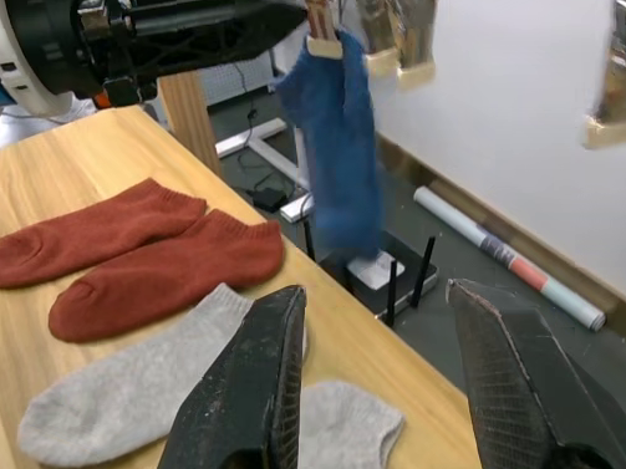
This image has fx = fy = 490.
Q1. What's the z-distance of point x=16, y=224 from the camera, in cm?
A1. 49.2 centimetres

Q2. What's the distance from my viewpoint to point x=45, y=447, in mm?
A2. 300 millimetres

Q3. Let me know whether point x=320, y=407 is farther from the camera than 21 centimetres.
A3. yes

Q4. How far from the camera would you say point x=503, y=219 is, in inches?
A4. 46.2 inches

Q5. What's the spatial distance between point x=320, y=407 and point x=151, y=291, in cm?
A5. 16.7 centimetres

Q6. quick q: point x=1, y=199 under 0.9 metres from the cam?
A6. yes

